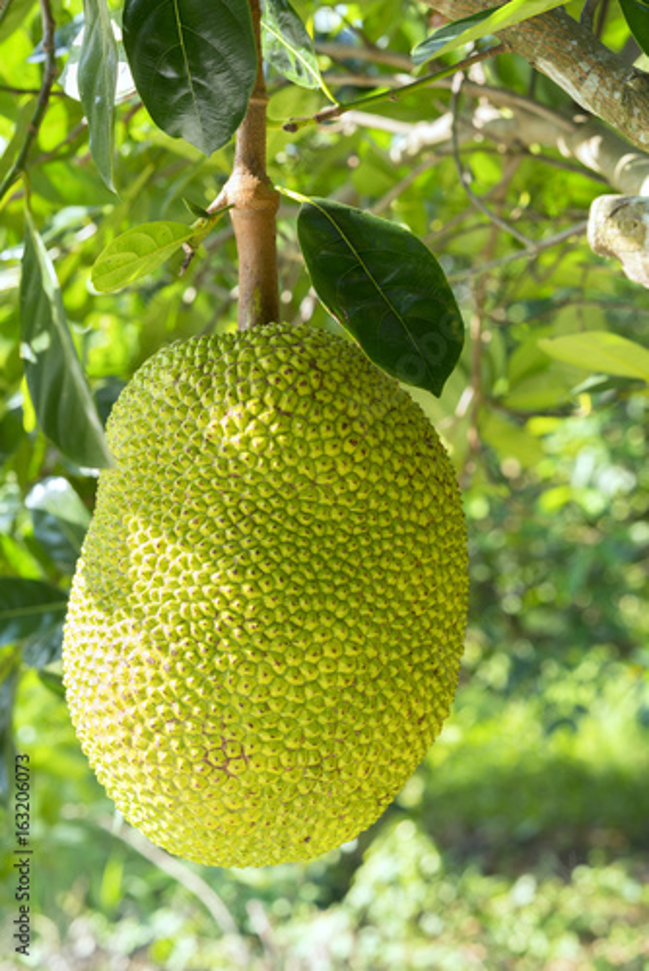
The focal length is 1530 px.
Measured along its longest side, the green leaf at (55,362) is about 18.1 cm.
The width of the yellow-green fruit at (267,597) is 27.6 cm.
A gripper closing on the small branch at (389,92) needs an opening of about 0.9 cm.
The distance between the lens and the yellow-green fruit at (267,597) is 106.1 cm.
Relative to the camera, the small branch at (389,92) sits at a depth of 106.7 cm.
